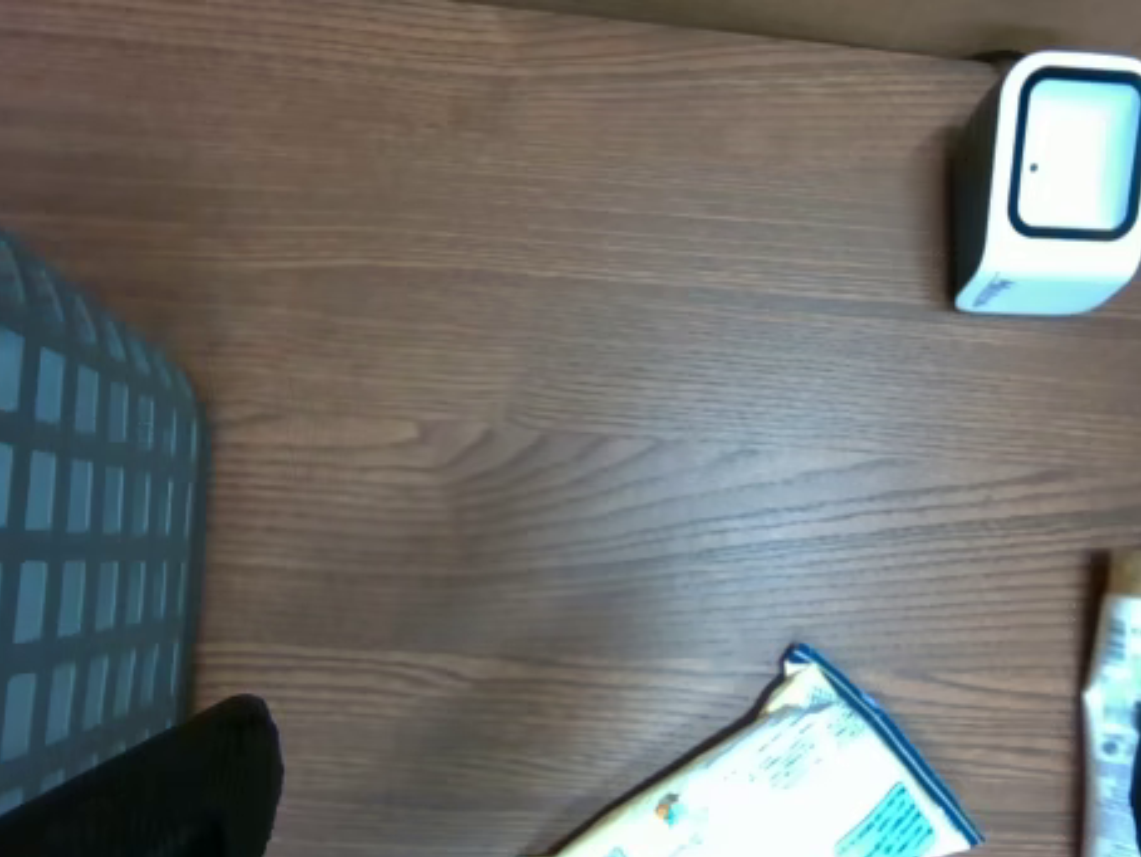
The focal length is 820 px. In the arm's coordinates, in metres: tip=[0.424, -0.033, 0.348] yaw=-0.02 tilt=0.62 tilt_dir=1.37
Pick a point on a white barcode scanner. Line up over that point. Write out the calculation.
White barcode scanner: at (1054, 164)
Where the gripper would land: (610, 614)
Gap right in the picture ≈ 0.219 m
Gap up in the picture ≈ 0.231 m
Picture right, in the arm's axes = (cos(yaw), sin(yaw)) = (cos(-0.02), sin(-0.02)) = (1.000, -0.020)
Picture up, in the arm's axes = (-sin(yaw), cos(yaw)) = (0.020, 1.000)
Move = gap right × picture right + gap up × picture up = 0.219 × (1.000, -0.020) + 0.231 × (0.020, 1.000) = (0.224, 0.227) m
Goal = tip + move = (0.424, -0.033) + (0.224, 0.227) = (0.648, 0.194) m
Length of the move = √(0.224² + 0.227²) = 0.319 m
Lined up before moving (within 0.02 m)? 0.319 ≥ 0.02, so no
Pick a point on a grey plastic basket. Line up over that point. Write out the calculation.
Grey plastic basket: at (43, 413)
Where the gripper would land: (610, 614)
Gap right in the picture ≈ -0.193 m
Gap up in the picture ≈ 0.071 m
Picture right, in the arm's axes = (cos(yaw), sin(yaw)) = (cos(-0.02), sin(-0.02)) = (1.000, -0.020)
Picture up, in the arm's axes = (-sin(yaw), cos(yaw)) = (0.020, 1.000)
Move = gap right × picture right + gap up × picture up = -0.193 × (1.000, -0.020) + 0.071 × (0.020, 1.000) = (-0.192, 0.075) m
Goal = tip + move = (0.424, -0.033) + (-0.192, 0.075) = (0.232, 0.042) m
Length of the move = √((-0.192)² + 0.075²) = 0.206 m
Lined up before moving (within 0.02 m)? 0.206 ≥ 0.02, so no
